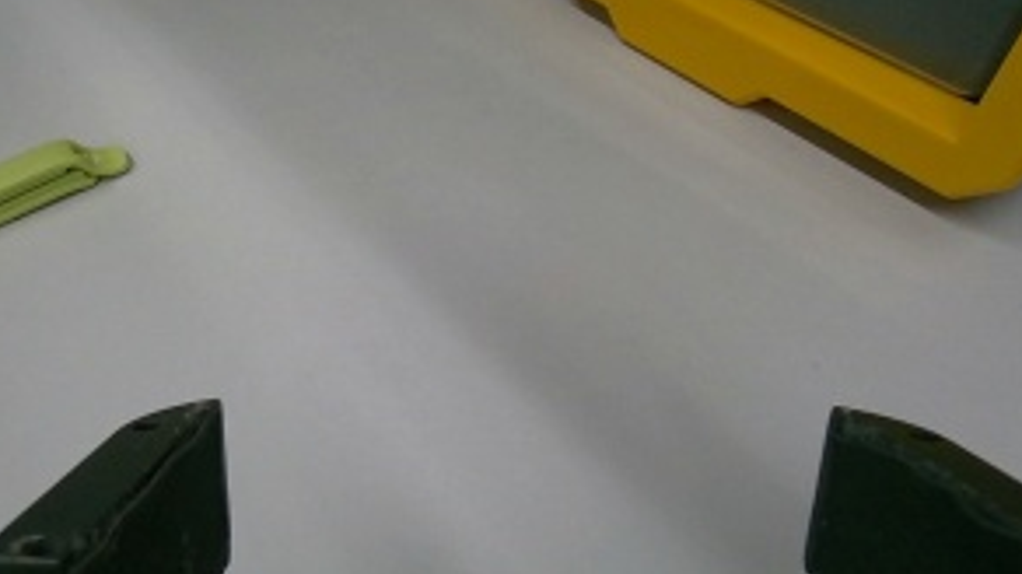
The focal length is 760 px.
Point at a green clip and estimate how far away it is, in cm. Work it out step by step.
Position in the image: (54, 169)
Edges: (0, 162), (23, 214)
Span in the image = √((23 − 0)² + (214 − 162)²) = 57 px
Actual span ≈ 1.6 cm
Distance from the camera = focal length × actual span ÷ span in the image = 760 × 1.6 ÷ 57 = 21.3 cm
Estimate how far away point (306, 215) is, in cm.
22.3
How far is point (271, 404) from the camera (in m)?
0.187
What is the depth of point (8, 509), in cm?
17.7
